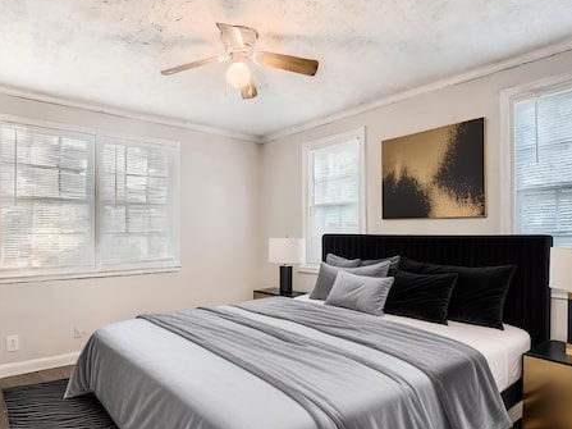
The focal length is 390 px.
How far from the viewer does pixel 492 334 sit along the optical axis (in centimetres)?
265

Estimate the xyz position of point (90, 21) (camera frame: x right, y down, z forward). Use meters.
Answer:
(-1.21, -1.19, 2.42)

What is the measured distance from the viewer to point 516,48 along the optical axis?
9.70ft

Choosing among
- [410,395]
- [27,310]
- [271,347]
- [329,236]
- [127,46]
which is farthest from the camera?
[329,236]

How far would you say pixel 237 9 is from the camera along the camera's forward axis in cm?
233

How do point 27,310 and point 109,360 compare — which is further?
point 27,310

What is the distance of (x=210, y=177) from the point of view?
16.0 feet

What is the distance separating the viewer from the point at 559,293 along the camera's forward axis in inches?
112

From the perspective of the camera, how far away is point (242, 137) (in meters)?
5.20

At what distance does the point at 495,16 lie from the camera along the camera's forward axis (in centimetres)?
252

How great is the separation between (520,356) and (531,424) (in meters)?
0.40

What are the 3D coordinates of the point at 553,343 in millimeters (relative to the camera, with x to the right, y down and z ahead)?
(1820, 890, 2756)

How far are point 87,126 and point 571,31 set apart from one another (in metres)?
4.05

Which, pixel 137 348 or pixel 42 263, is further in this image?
pixel 42 263

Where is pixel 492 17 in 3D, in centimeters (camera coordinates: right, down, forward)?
(124, -119, 253)

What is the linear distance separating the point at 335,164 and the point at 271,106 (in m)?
0.96

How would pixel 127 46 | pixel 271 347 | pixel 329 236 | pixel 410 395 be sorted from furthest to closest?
pixel 329 236 → pixel 127 46 → pixel 271 347 → pixel 410 395

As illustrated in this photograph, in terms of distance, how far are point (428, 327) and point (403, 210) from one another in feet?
4.28

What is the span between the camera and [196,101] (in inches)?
155

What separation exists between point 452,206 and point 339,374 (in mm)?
2156

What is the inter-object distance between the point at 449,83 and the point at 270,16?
6.06 feet

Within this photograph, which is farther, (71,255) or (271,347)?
(71,255)

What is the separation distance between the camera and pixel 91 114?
13.0ft
